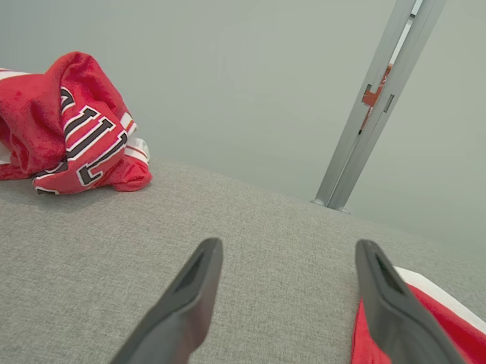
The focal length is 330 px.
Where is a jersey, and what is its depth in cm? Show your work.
Location: (53, 127)
Edges: (27, 73), (50, 192)
Span in the image = √((50 - 27)² + (192 - 73)²) = 121 px
Physical span ≈ 9.2 cm
Distance = focal length · physical span / span in the image = 330 · 9.2 / 121 = 25.1 cm
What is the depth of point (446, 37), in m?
0.592
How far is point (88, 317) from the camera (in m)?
0.203
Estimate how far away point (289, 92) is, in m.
0.656
